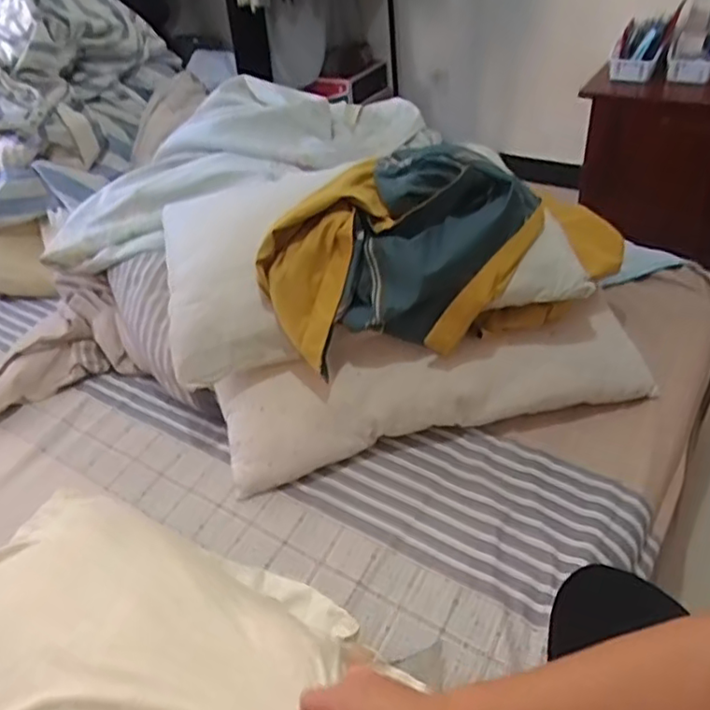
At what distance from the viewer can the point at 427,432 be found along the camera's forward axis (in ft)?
3.167

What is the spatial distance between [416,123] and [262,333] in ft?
2.018

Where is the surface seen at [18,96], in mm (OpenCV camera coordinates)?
(-654, -502, 1252)

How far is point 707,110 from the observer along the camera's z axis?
1532 millimetres

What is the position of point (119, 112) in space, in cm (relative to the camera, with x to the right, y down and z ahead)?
(-49.4, -50.8, 135.2)

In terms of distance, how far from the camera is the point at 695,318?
42.86 inches

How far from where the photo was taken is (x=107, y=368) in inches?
45.45

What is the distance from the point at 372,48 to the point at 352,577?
1.958 meters

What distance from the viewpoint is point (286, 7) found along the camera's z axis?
2.047 metres

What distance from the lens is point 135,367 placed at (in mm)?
1133

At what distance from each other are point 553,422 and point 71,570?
0.672 meters

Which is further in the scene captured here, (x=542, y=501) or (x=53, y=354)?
(x=53, y=354)

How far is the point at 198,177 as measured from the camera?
3.881 feet

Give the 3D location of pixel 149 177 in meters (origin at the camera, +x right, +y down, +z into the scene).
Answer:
(-0.381, -0.327, 1.193)

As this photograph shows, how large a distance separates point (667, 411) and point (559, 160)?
1.360 metres

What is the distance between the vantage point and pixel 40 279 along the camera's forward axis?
1350mm

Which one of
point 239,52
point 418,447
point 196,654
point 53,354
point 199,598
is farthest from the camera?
point 239,52

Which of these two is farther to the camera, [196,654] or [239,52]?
[239,52]

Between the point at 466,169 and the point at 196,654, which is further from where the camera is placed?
the point at 466,169

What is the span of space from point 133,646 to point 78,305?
0.738 meters

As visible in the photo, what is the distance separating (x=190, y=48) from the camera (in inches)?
97.57

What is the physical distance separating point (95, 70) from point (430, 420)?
1023mm

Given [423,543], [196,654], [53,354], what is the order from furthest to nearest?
[53,354] > [423,543] > [196,654]
